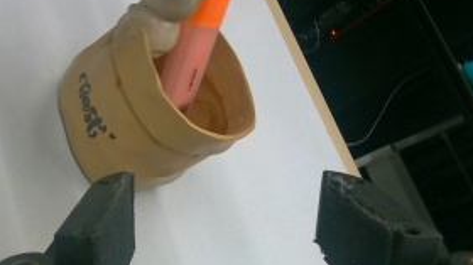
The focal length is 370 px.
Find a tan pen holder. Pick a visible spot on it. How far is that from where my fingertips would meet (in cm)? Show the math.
Where the fingertips would meet: at (222, 198), depth ≈ 11.2 cm
Tan pen holder: at (130, 132), depth ≈ 16.1 cm
Forward = object depth − fingertip depth = 16.1 − 11.2 = 4.9 cm
Right of the fingertips ≈ -3.6 cm
Down from the fingertips ≈ -2.6 cm
Straight-line distance = √(forward² + right² + down²) = √(4.9² + (-3.6)² + (-2.6)²) = 6.6 cm
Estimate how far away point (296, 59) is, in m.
0.53
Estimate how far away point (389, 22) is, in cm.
161.3
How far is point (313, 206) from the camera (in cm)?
34.6
